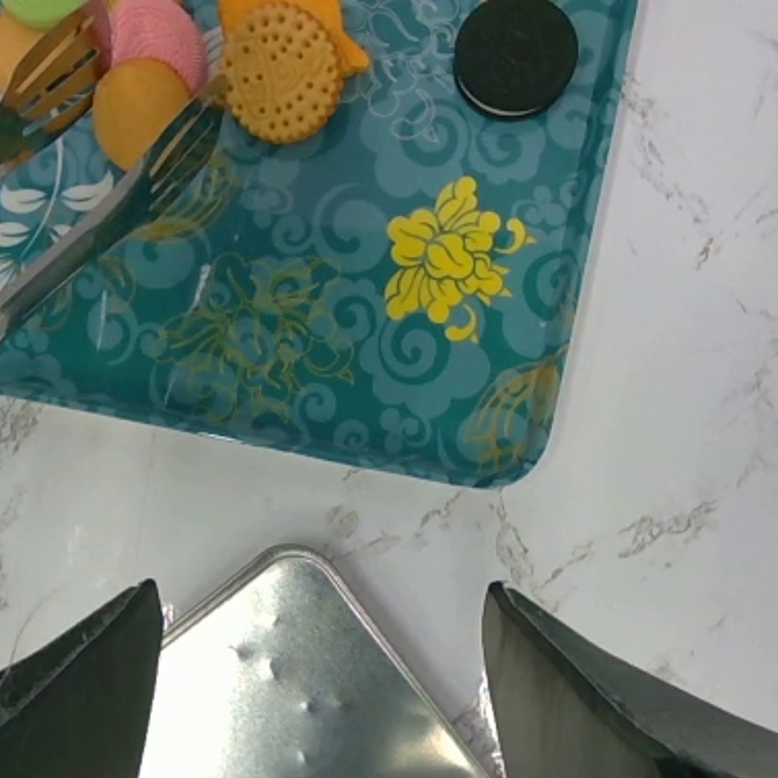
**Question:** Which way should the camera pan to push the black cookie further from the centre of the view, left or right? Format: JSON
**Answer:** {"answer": "left"}

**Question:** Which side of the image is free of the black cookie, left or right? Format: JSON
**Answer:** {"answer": "left"}

